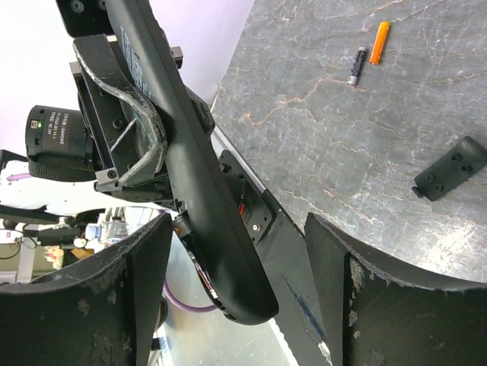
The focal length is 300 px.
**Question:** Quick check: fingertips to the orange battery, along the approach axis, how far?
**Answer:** 25 cm

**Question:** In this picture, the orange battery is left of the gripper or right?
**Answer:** right

